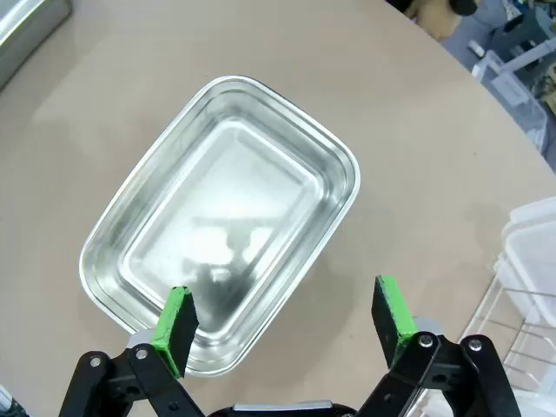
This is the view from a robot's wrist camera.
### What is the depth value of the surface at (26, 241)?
Around 22.2 centimetres

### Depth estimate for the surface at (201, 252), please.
Around 24.4 centimetres

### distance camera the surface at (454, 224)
Around 27.8 centimetres

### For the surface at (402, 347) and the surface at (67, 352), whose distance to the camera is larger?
The surface at (67, 352)

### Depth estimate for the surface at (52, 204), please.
Around 22.8 centimetres

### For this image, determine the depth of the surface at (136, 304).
Around 22.7 centimetres

